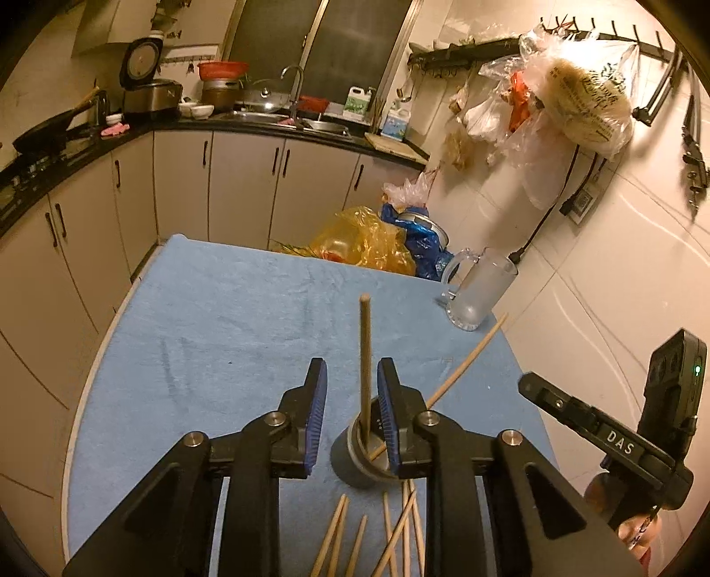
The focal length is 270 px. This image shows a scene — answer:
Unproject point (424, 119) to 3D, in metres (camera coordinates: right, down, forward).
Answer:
(0.402, -1.003, 1.279)

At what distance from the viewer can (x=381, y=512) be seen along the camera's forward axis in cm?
23.2

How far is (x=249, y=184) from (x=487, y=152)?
110.3 centimetres

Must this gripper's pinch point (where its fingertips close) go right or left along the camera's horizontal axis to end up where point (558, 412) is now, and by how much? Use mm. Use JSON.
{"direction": "right", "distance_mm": 145}

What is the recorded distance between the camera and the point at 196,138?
1.01 m

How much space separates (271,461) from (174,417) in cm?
26.8

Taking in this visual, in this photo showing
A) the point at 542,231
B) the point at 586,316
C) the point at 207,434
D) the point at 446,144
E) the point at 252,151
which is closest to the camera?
the point at 207,434

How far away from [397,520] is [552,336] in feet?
1.78

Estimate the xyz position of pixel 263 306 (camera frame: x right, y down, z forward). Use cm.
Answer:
(-13.5, 1.5, 39.9)

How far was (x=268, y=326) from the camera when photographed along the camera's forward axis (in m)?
0.38

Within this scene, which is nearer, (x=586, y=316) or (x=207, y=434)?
(x=207, y=434)

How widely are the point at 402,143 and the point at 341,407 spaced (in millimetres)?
1587

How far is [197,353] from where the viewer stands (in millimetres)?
307

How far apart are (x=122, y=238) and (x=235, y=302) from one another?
112.4 cm

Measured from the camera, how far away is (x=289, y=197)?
1.32m

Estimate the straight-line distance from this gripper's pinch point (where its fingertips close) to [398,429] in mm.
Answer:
59

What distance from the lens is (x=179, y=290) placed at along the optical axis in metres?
0.36

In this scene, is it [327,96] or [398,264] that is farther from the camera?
[327,96]

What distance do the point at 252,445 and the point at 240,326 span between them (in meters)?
0.32

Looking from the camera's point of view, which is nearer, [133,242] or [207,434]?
[207,434]

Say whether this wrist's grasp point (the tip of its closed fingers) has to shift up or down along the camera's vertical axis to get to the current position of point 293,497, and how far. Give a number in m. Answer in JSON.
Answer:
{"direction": "down", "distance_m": 0.174}

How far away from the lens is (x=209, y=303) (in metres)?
0.37

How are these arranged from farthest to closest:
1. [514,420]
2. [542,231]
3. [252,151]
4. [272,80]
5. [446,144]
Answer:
[272,80], [252,151], [446,144], [542,231], [514,420]

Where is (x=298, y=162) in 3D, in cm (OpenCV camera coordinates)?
(-26.2, -64.9, 119.7)

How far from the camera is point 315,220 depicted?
143.9cm

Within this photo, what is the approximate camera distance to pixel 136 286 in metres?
1.14

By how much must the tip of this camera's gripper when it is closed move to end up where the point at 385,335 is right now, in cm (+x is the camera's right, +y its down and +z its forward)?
(5.2, 2.8, 30.2)
